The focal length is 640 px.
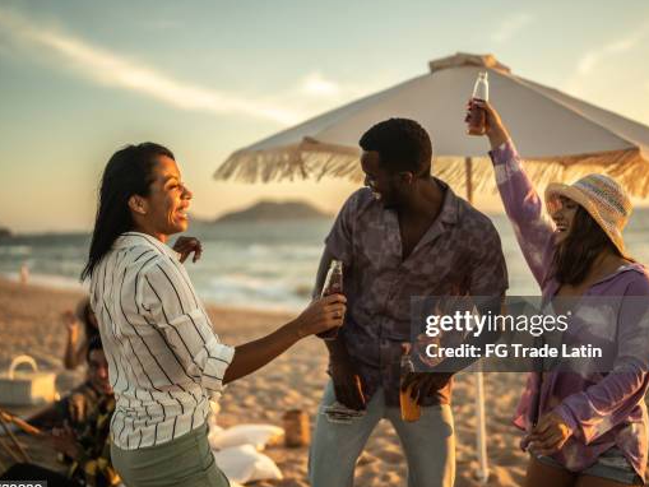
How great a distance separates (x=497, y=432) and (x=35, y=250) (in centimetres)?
5274

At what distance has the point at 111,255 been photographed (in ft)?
6.64

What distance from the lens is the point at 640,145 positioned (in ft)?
12.1

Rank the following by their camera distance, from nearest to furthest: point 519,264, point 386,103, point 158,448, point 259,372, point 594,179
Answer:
point 158,448
point 594,179
point 386,103
point 259,372
point 519,264

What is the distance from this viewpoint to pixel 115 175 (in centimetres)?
209

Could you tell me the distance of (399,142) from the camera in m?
2.63

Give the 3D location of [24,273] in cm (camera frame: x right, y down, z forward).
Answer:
(-1260, 126, 2729)

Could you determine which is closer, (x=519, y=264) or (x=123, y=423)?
(x=123, y=423)

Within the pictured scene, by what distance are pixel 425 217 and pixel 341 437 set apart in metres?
1.04

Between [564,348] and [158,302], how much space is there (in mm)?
1548

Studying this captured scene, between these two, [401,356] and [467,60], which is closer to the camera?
[401,356]

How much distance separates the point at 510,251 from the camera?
37.2m

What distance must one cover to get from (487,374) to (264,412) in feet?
11.7

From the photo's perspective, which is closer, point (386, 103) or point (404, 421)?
point (404, 421)

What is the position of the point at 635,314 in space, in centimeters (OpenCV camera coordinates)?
(111, 25, 226)

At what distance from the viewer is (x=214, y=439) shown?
17.3 ft

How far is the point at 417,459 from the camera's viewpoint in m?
2.76

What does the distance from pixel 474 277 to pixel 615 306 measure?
597mm

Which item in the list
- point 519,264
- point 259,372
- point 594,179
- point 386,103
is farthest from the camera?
point 519,264

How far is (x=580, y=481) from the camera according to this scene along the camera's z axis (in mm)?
2352

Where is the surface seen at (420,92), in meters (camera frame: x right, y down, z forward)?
(0.60, -0.95, 4.02)

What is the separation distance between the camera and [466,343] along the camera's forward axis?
107 inches

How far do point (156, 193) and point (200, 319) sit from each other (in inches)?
17.8
